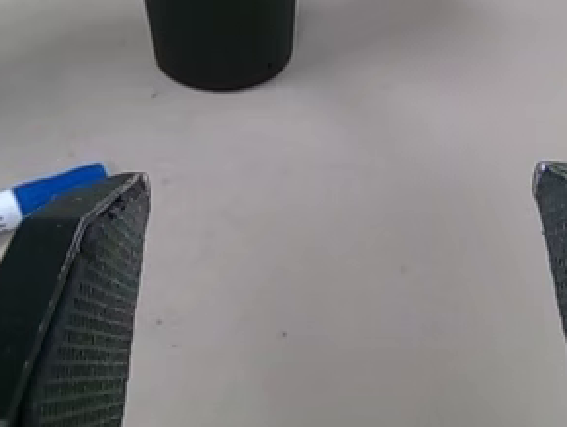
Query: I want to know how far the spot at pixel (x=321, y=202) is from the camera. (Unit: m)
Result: 0.260 m.
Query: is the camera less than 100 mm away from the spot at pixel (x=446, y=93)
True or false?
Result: False.
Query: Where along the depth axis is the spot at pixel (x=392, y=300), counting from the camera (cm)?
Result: 22.9 cm.
